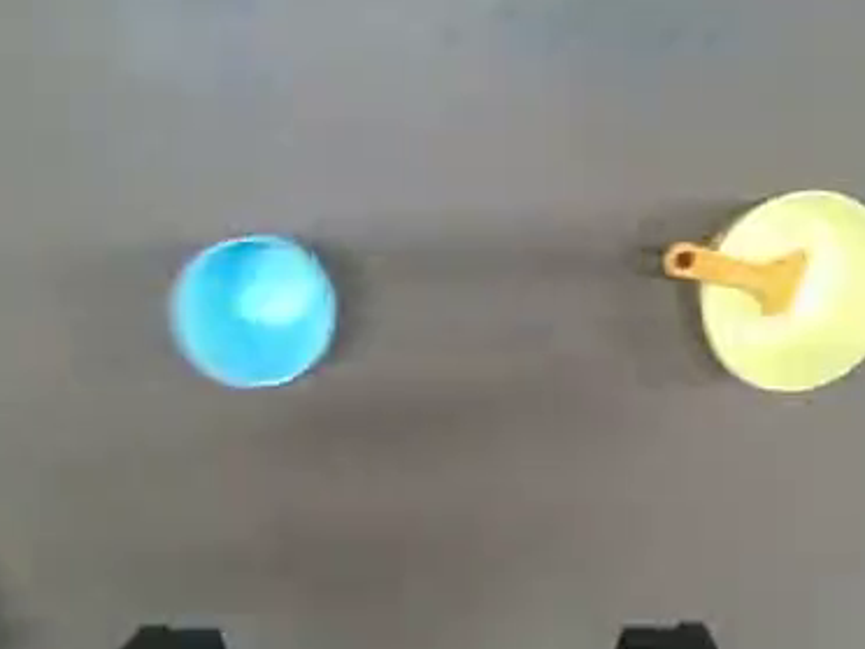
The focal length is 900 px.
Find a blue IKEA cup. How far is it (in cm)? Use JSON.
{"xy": [252, 308], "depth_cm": 52.1}
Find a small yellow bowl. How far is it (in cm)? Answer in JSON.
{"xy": [810, 298], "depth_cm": 56.5}
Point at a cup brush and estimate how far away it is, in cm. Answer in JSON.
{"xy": [728, 270], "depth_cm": 50.8}
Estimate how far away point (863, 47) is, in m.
0.529
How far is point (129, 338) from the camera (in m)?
0.524
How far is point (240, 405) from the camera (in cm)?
54.4
